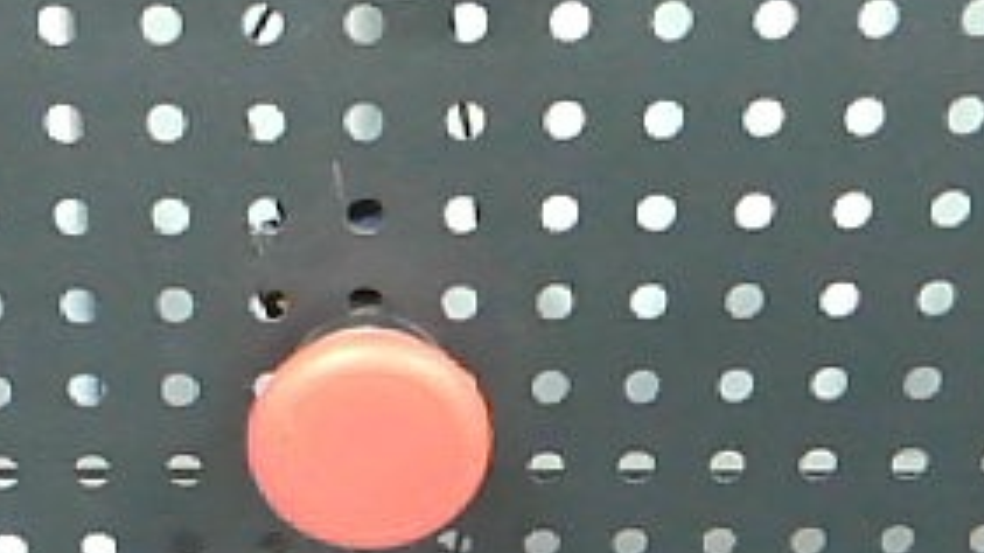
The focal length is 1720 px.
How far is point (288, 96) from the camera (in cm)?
27.1
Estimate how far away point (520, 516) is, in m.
0.304
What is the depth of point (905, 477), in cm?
30.3
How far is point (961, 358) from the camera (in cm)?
29.4
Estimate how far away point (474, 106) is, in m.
0.271
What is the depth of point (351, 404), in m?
0.269
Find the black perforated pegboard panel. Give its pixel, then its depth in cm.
(1, 474), 29.9 cm
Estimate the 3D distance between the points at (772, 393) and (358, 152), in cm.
8.3
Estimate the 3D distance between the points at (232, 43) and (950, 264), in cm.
12.3
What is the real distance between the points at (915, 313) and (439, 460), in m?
0.086
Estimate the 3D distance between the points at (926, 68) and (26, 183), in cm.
14.3
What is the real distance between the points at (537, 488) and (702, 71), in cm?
7.8
